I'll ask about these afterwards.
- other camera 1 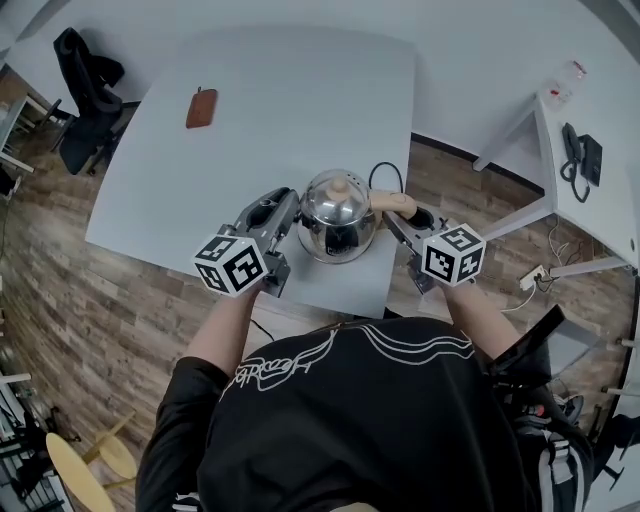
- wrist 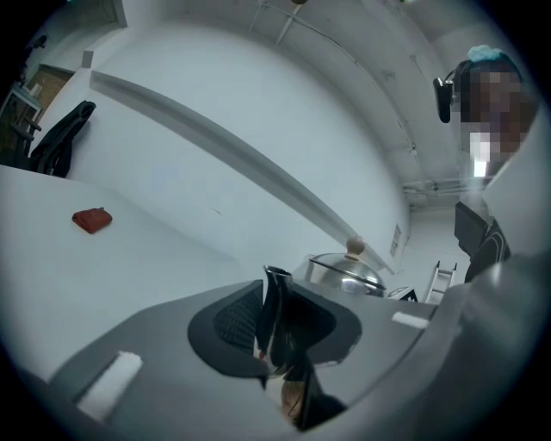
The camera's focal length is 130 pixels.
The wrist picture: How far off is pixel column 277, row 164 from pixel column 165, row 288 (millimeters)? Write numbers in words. eight hundred seventy-three millimetres
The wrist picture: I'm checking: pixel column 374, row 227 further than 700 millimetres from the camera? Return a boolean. true
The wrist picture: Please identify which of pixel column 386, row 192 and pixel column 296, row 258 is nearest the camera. pixel column 296, row 258
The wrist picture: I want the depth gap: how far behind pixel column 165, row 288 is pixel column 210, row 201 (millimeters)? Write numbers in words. five hundred ninety-four millimetres
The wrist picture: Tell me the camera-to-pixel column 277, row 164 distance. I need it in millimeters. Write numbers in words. eight hundred fifty-eight millimetres
